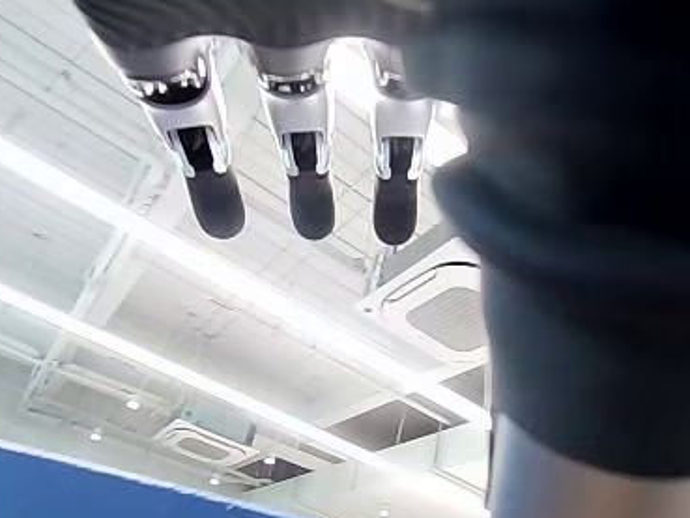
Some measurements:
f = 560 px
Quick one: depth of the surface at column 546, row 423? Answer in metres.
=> 0.058 metres.
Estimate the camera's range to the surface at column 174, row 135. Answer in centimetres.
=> 17.2 centimetres.
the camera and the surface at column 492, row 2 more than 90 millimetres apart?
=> No.
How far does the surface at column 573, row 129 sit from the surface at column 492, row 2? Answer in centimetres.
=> 1.2 centimetres.
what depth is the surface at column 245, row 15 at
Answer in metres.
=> 0.079 metres.
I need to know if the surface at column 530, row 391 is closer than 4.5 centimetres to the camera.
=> No.
